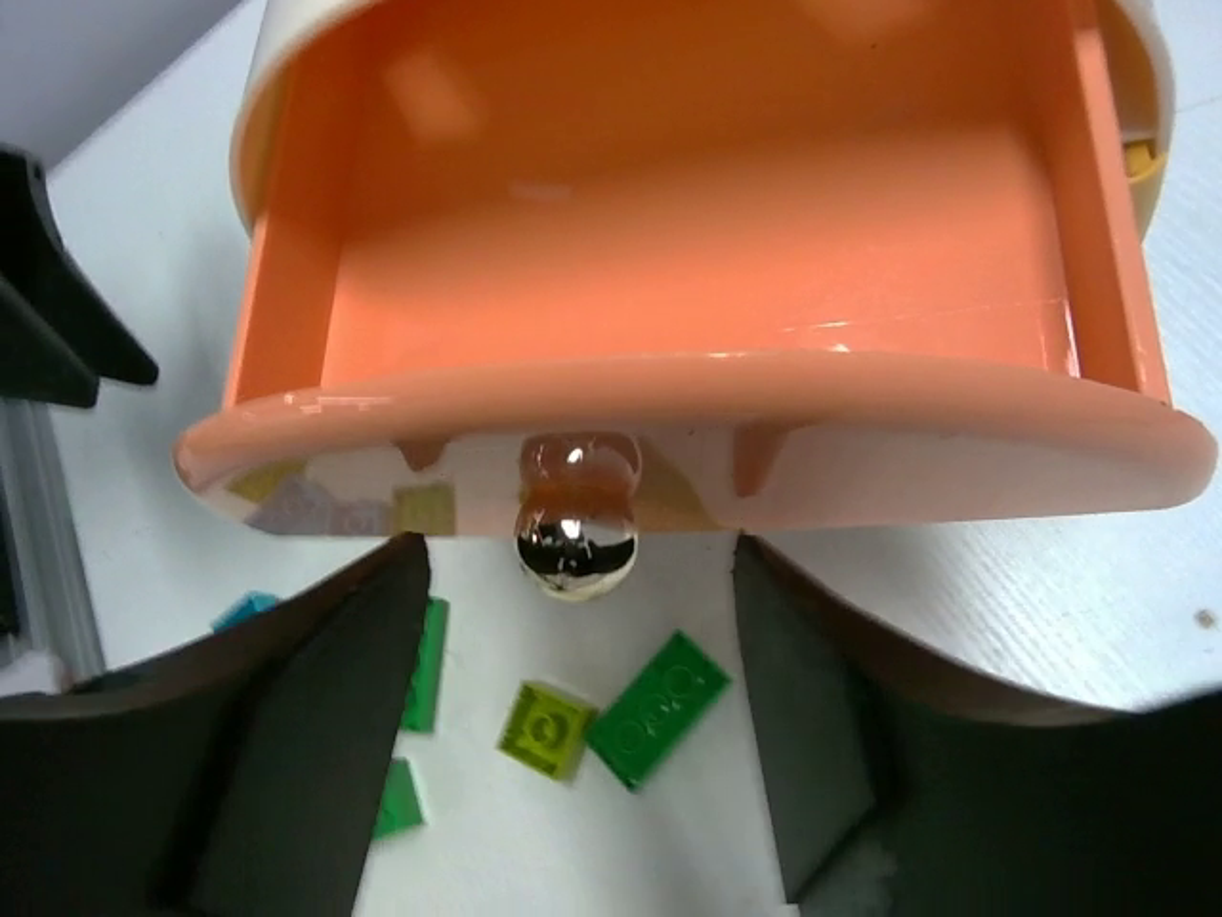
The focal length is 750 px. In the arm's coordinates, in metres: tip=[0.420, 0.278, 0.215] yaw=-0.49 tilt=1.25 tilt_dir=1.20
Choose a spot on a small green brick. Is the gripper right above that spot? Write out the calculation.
Small green brick: at (638, 730)
Spot straight below the gripper: (579, 553)
Gap right in the picture: about -0.045 m, ignoring height (the point only appears right of the landing spot because of the viewpoint)
Gap up in the picture: about -0.032 m
Picture right, in the arm's axes = (cos(yaw), sin(yaw)) = (cos(-0.49), sin(-0.49)) = (0.882, -0.471)
Picture up, in the arm's axes = (-sin(yaw), cos(yaw)) = (0.471, 0.882)
Move = gap right * picture right + gap up * picture up = -0.045 * (0.882, -0.471) + (-0.032) * (0.471, 0.882) = (-0.055, -0.007) m
Target = tip + move = (0.420, 0.278) + (-0.055, -0.007) = (0.365, 0.271) m
Distance to move = sqrt((-0.055)^2 + (-0.007)^2) = 0.055 m
Lined up (within 0.02 m)? 0.055 >= 0.02, so no
